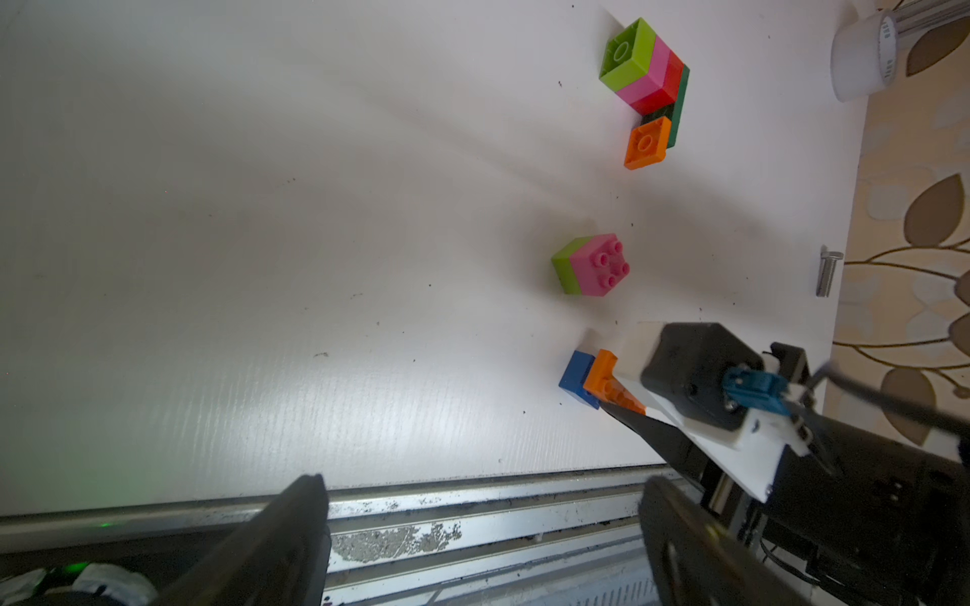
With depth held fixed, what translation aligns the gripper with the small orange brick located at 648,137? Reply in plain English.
Slide 13.7 cm right and 7.6 cm up.
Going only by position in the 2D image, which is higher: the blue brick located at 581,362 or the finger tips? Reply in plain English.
The blue brick located at 581,362 is higher in the 2D image.
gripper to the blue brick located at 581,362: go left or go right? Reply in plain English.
From what I can see, right.
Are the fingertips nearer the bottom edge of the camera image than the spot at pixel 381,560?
No.
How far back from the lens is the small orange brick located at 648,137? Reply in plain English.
It's roughly 27.8 cm from the lens.
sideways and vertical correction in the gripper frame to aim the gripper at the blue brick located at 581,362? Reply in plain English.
The gripper should go 8.0 cm right and 7.5 cm down.
